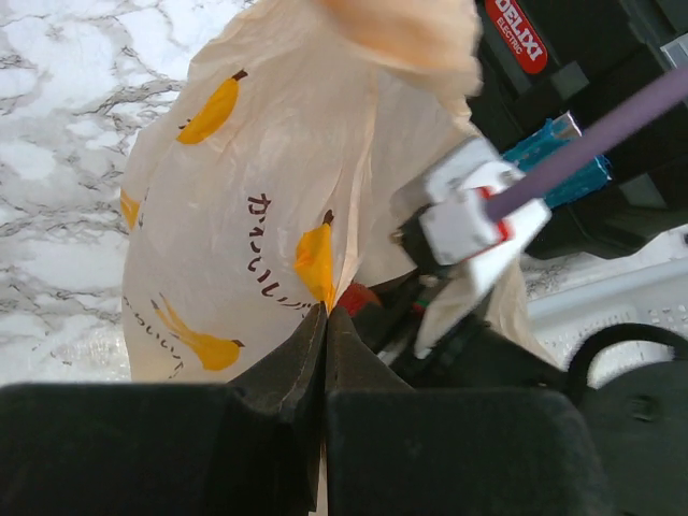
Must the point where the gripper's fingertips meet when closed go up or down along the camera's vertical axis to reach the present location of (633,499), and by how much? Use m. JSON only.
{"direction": "down", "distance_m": 0.035}

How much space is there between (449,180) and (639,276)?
0.324 m

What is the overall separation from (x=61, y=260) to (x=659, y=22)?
18.96 inches

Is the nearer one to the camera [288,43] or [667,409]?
[667,409]

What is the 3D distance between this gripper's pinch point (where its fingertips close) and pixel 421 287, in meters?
0.050

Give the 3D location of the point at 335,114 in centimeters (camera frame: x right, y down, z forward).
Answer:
(-0.4, -6.1, 17.2)

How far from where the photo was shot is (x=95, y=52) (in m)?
0.381

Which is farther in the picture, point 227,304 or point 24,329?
point 24,329

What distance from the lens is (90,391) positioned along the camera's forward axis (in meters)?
0.033

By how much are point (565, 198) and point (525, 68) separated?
0.115 metres

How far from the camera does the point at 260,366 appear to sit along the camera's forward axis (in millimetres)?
90

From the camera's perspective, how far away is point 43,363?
0.321 meters

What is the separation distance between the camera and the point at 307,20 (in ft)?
0.555

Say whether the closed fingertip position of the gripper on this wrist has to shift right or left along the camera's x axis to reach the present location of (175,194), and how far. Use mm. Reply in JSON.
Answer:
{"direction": "left", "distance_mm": 67}

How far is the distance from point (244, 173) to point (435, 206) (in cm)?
8.3

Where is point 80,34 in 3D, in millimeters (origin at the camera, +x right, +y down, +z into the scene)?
(-244, -209, 381)

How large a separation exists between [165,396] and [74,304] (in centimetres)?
36.6

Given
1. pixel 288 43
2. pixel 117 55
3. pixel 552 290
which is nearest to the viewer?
pixel 288 43

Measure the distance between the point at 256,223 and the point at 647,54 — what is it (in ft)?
0.980

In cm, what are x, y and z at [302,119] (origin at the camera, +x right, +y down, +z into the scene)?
(-1.8, -5.9, 17.4)

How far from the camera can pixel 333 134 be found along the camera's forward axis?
17.2 cm

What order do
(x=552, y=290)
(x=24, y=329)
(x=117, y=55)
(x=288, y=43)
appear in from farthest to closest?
1. (x=552, y=290)
2. (x=117, y=55)
3. (x=24, y=329)
4. (x=288, y=43)

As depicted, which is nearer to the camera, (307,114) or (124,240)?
(307,114)

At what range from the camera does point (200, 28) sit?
41.6 cm

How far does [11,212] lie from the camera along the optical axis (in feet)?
1.102

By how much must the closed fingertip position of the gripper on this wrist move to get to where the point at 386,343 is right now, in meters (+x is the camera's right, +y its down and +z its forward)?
(0.023, 0.015, 0.027)

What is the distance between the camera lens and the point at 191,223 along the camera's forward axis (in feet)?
0.590
